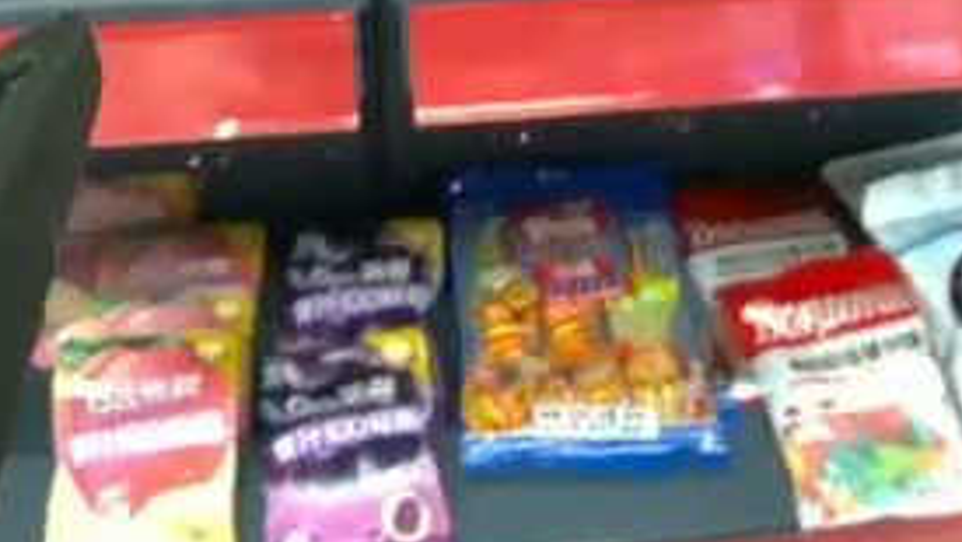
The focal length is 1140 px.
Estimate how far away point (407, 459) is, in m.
0.693
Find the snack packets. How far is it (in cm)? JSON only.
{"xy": [536, 319], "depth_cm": 74.8}
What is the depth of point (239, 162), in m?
0.823
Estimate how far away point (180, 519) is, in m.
0.667
